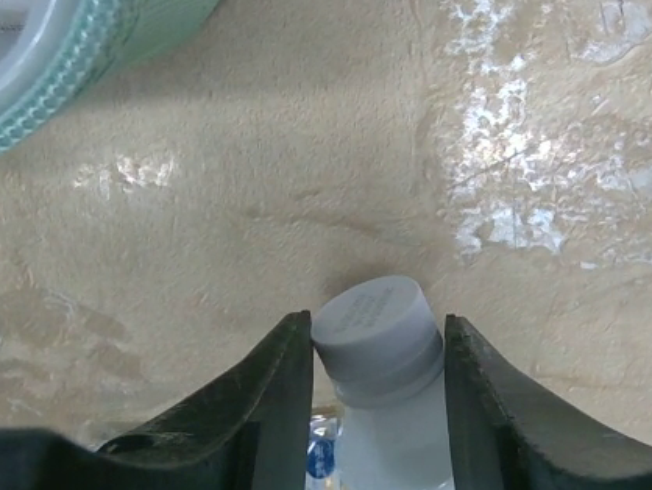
**Find which of pixel <390, 114> and pixel <39, 420> lies farther from the camera.**
pixel <39, 420>

**Which sits closer to the camera, pixel <396, 234> or pixel <542, 429>, in this frame?**
pixel <542, 429>

**Which of these two is further from the camera: pixel <125, 323>, pixel <345, 33>?**
pixel <125, 323>

**Judging from the image, how far is pixel <125, 323> from pixel <542, 429>? (in millimetres) Leave out the unit.**
125

**How far from the camera would you say pixel <570, 208> is? (in millimetres) Leave out the unit.**
155

**In three-dimensional space, how far apart are pixel <396, 234> and pixel <39, 420>? (in millimetres) Leave out the unit.**
118

